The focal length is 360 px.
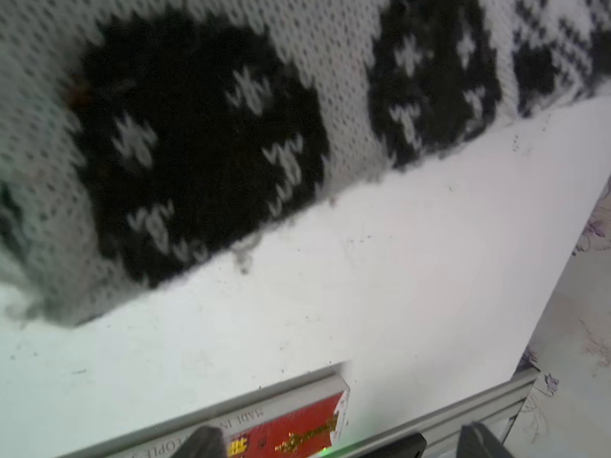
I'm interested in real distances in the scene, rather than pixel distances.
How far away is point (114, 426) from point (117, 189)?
133 millimetres

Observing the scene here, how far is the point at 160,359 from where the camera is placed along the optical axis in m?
0.17

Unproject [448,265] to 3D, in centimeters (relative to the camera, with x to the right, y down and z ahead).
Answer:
(10.0, 2.4, 23.9)

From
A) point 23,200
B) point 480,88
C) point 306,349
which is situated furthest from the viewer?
point 306,349

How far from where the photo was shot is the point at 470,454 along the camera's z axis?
8.7cm

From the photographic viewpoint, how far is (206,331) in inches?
6.71

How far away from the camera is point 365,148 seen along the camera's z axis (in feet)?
0.35

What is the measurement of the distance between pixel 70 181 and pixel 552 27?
16.1 centimetres

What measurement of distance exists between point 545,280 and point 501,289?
0.259 feet

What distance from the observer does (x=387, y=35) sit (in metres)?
0.10

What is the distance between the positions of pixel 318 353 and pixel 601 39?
19.8 cm

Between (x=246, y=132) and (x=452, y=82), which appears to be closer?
(x=246, y=132)

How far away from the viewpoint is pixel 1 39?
0.07 m

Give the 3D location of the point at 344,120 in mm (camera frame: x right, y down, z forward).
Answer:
(12, -29, 103)

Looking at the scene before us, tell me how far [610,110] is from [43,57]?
0.35 meters

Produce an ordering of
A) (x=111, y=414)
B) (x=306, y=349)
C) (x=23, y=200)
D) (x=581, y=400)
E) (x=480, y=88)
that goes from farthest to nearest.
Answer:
(x=581, y=400) > (x=306, y=349) > (x=111, y=414) > (x=480, y=88) > (x=23, y=200)

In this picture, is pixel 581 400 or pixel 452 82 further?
pixel 581 400

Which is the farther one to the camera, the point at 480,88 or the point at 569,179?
the point at 569,179

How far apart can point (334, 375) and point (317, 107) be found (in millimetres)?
173

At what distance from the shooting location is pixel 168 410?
17.9cm

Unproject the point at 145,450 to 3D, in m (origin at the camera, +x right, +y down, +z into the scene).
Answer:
(-0.074, 0.098, 0.174)

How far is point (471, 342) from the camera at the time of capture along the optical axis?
0.997 ft

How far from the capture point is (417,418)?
12.47 inches
